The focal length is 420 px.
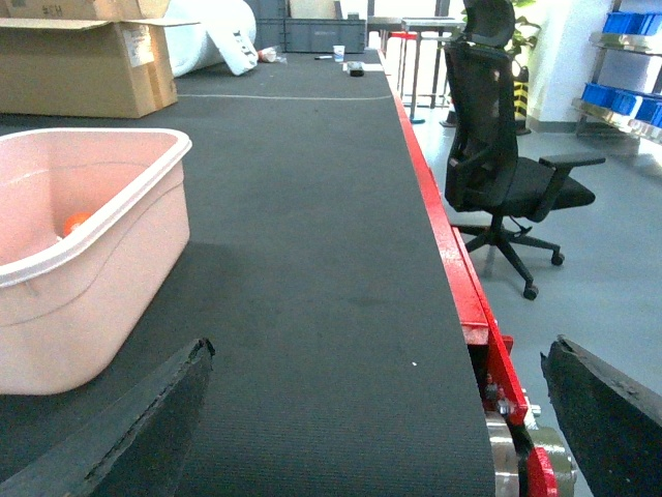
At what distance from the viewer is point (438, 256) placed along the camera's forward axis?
550 mm

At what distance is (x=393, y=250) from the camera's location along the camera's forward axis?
56.4cm

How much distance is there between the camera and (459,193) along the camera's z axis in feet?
5.675

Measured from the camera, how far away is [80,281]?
31.0 centimetres

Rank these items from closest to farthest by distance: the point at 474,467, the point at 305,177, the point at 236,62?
the point at 474,467
the point at 305,177
the point at 236,62

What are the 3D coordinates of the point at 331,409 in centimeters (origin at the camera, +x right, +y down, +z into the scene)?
(-0.4, 12.8, 34.6)

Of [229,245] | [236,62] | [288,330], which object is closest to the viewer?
[288,330]

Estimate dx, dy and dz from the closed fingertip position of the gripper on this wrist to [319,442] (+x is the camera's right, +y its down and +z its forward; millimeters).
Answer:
(-22, 124, 224)

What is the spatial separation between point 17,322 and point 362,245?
1.281 ft

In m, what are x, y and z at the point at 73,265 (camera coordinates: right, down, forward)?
(-0.189, 0.006, 0.298)

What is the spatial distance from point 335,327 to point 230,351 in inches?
4.22

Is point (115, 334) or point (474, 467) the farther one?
point (115, 334)

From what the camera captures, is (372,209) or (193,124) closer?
(372,209)

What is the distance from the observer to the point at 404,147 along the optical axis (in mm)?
968

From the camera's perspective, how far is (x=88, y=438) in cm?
7.0

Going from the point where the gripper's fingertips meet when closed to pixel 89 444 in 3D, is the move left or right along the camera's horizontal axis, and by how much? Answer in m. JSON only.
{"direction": "left", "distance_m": 0.050}

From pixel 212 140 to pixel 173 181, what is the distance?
592mm

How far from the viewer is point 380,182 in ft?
2.567

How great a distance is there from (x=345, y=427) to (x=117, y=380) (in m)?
0.208

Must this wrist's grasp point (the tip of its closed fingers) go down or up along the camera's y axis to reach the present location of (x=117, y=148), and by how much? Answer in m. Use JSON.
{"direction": "up", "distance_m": 0.160}

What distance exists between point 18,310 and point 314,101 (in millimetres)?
1258

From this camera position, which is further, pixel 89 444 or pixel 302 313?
pixel 302 313

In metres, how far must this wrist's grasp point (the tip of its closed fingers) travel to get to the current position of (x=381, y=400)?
0.273

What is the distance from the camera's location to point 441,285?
49.2 cm

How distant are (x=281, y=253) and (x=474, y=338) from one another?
26.5 centimetres

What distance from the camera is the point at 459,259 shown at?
54.9 centimetres

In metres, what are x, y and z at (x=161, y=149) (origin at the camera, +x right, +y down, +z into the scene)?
(-0.218, -0.134, 0.516)
